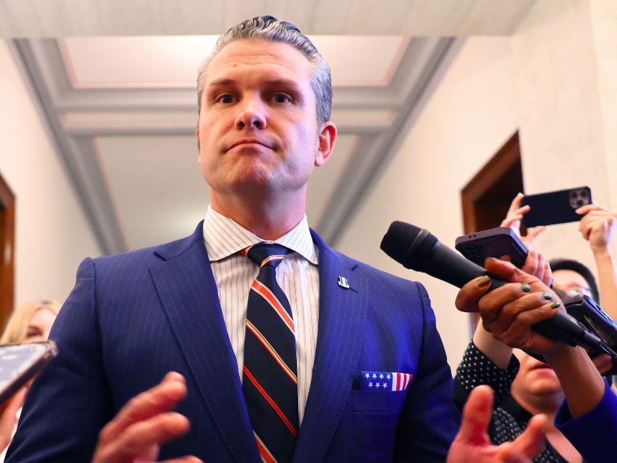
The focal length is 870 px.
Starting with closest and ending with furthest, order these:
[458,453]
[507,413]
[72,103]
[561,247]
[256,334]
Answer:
[458,453] → [256,334] → [507,413] → [561,247] → [72,103]

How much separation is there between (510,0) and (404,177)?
10.9ft

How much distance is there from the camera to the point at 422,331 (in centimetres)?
166

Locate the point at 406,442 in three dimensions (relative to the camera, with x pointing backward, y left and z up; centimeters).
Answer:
(-156, -17, -37)

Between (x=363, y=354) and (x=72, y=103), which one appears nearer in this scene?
(x=363, y=354)

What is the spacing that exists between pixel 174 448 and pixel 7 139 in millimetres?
5130

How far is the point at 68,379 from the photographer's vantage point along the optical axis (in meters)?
1.41

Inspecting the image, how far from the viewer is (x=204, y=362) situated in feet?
4.70

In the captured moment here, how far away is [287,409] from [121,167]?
25.2 feet

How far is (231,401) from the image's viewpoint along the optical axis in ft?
4.58

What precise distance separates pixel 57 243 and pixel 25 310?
4.69 meters

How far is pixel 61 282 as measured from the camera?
327 inches

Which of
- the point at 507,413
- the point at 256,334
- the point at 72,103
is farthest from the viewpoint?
the point at 72,103

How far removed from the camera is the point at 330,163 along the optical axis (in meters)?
9.10

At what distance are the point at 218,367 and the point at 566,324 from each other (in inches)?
21.6

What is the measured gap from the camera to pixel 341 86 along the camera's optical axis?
23.9 ft

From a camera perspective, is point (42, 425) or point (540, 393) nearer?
point (42, 425)

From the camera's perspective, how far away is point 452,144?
6.62m

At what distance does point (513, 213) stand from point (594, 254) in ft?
1.83

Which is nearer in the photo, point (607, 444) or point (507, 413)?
point (607, 444)

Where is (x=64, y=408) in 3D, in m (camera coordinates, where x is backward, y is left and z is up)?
(-1.39, 0.39, -0.28)

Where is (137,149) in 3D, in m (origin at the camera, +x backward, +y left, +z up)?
(-8.37, 1.65, 0.79)

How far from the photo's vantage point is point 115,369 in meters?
1.45
